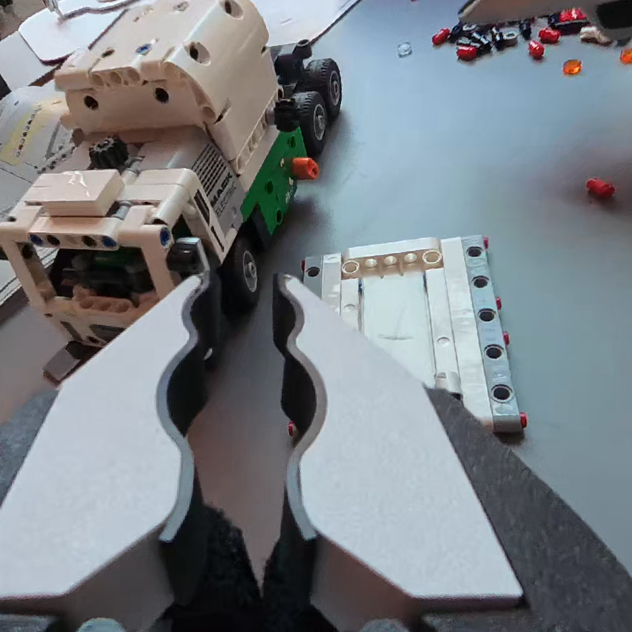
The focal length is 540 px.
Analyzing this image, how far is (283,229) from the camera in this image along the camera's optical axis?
26.5 centimetres

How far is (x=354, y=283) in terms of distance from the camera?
0.737ft

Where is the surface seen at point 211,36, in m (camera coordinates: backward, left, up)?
(-0.194, 0.038, 0.099)

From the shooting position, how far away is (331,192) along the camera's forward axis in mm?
276

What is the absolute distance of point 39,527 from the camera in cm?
6.6

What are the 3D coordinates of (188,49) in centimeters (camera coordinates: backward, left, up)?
(-18.5, 4.5, 9.0)

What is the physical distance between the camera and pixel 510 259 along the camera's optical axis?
0.740 feet

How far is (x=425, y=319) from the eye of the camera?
0.695 ft

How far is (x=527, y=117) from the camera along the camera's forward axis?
0.926ft

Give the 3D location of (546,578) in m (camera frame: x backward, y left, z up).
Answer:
(-0.069, -0.027, -0.032)

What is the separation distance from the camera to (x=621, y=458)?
0.169 meters

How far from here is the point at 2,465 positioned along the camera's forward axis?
7.4 cm

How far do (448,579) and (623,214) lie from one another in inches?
8.04
